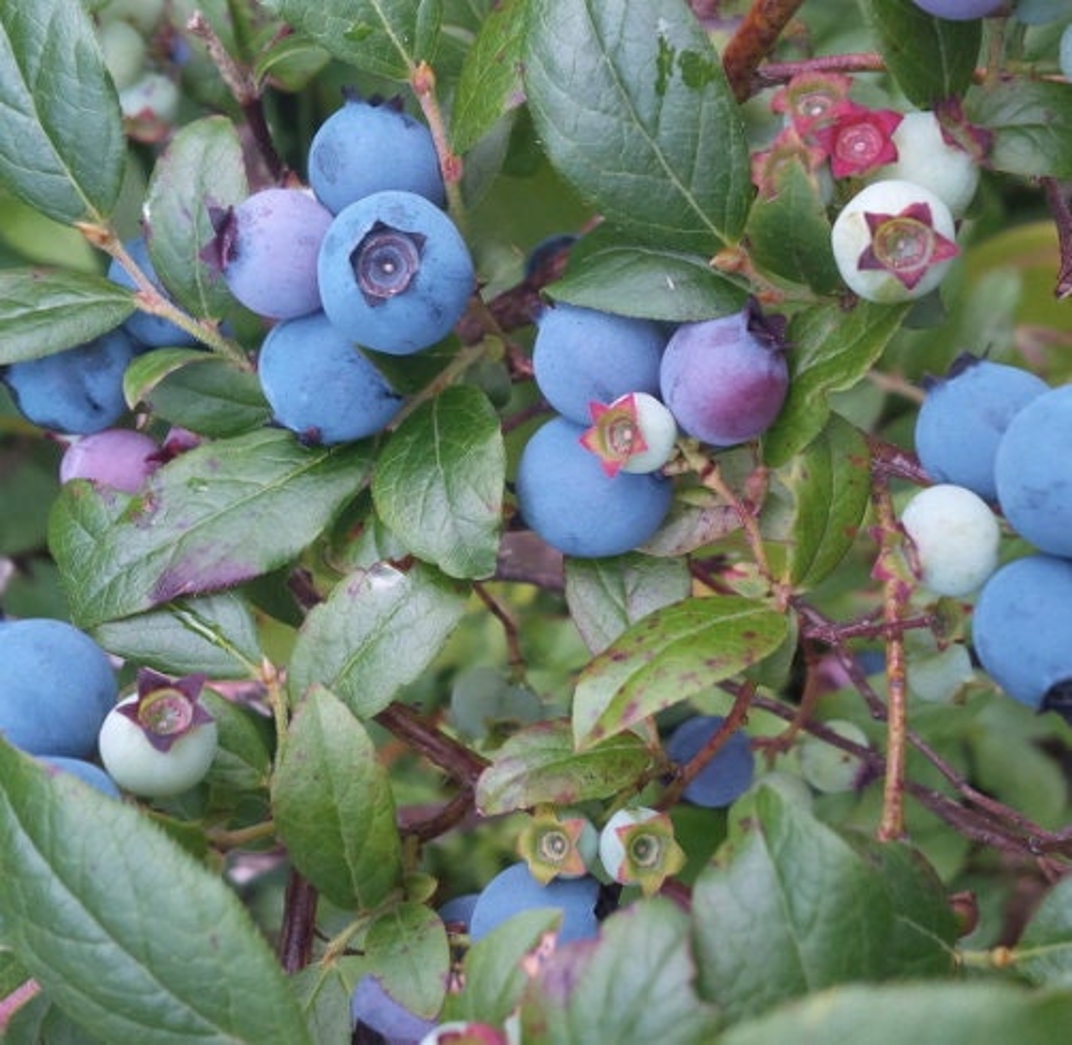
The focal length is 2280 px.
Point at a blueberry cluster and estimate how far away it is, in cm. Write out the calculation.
Position in the image: (348, 271)
Edges: (310, 442), (382, 105)
Span in the image = sqrt((382 - 310)^2 + (442 - 105)^2) = 345 px
Physical span ≈ 2.5 cm
Distance from the camera = focal length * physical span / span in the image = 2280 * 2.5 / 345 = 16.5 cm
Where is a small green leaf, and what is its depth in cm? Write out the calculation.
Position in the image: (199, 521)
Edges: (62, 572), (369, 461)
Span in the image = sqrt((369 - 62)^2 + (572 - 461)^2) = 326 px
Physical span ≈ 2.4 cm
Distance from the camera = focal length * physical span / span in the image = 2280 * 2.4 / 326 = 16.8 cm
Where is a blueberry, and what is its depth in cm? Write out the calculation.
Position in the image: (395, 274)
Edges: (374, 193), (416, 350)
Span in the image = sqrt((416 - 374)^2 + (350 - 193)^2) = 163 px
Physical span ≈ 1.1 cm
Distance from the camera = focal length * physical span / span in the image = 2280 * 1.1 / 163 = 15.4 cm
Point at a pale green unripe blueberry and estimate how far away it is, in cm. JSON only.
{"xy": [894, 242], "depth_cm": 15.0}
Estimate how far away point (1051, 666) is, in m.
0.142
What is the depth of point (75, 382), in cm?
17.8
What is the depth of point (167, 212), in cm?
17.5
